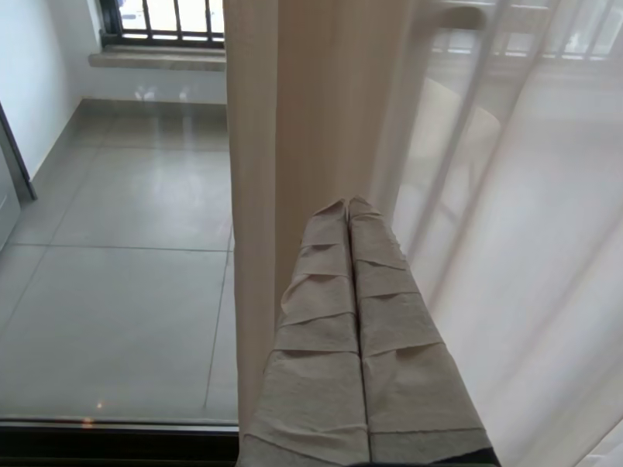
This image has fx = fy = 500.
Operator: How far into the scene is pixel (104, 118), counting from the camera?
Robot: Maybe 2.05 m.
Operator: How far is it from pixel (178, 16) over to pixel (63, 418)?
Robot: Around 1.54 m, point to point.
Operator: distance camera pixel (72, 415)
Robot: About 1.19 m.
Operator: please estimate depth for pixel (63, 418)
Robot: Roughly 1.17 m from the viewpoint.
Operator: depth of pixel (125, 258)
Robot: Roughly 1.55 m.
